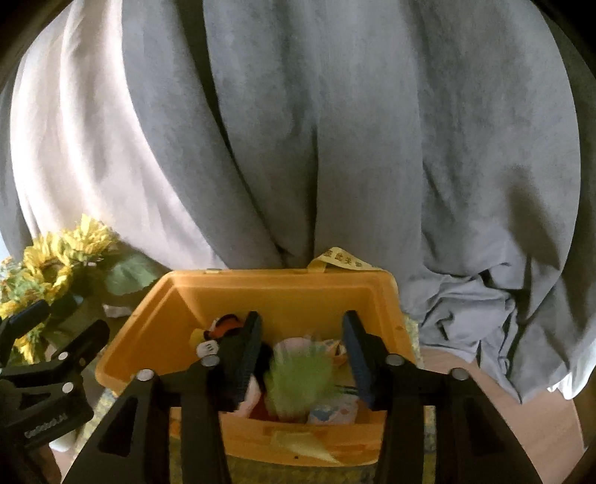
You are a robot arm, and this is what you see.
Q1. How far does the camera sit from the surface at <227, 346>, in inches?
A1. 3.4 inches.

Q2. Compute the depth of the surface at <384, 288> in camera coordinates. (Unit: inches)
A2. 9.1 inches.

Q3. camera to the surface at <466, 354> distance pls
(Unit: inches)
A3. 10.5 inches.

